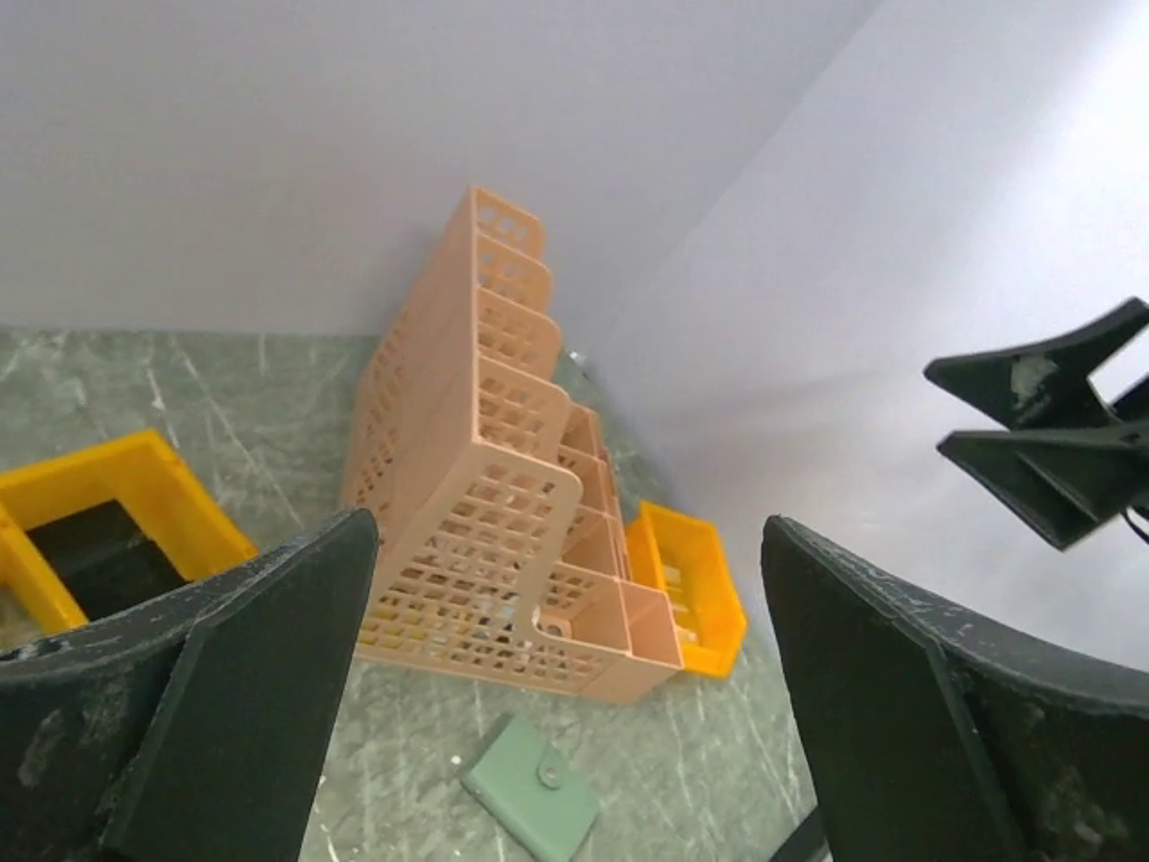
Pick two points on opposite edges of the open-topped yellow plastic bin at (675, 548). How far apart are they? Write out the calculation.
Physical size: about 19.5 cm
Edges: (660, 507), (713, 676)
Size in pixels = sqrt((713 - 660)^2 + (676 - 507)^2) = 177 px
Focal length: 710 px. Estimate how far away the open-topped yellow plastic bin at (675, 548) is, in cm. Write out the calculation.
Depth = focal length * physical size / size in pixels = 710 * 19.5 / 177 = 78.2 cm
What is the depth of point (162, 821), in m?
0.077
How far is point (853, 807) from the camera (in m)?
0.104
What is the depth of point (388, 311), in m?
0.824
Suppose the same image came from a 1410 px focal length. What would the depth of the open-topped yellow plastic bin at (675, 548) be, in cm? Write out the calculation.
Depth = focal length * physical size / size in pixels = 1410 * 19.5 / 177 = 155.3 cm
